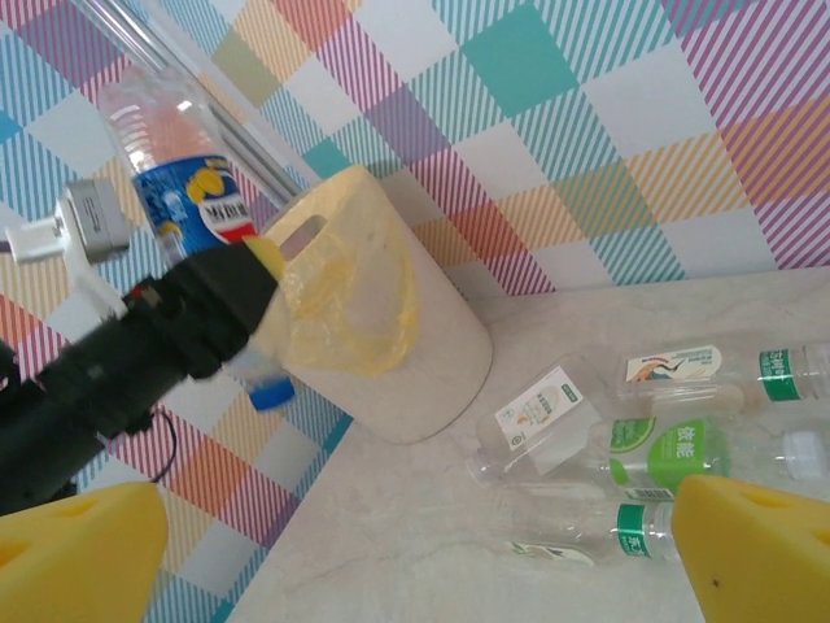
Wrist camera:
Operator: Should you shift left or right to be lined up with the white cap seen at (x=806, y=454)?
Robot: Horizontally, the white cap seen at (x=806, y=454) is offset from the gripper to the right.
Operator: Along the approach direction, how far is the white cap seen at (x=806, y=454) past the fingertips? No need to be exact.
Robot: In the pointing direction, the distance still to close between the jaws and the white cap seen at (x=806, y=454) is 8 inches.
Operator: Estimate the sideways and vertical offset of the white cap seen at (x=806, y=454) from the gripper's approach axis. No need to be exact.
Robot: To center the white cap seen at (x=806, y=454) on the tool axis, the gripper moves 10 inches to the right and 6 inches down.
